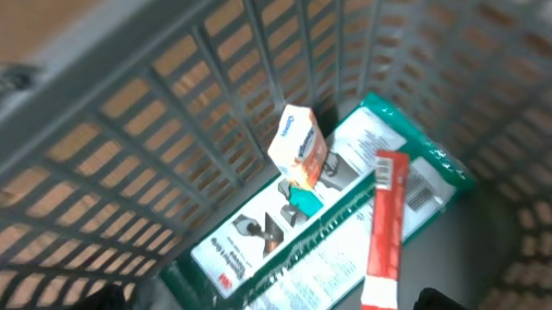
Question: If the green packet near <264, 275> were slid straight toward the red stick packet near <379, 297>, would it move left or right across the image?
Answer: right

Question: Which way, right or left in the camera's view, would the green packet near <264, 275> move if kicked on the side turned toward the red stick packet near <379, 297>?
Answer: left

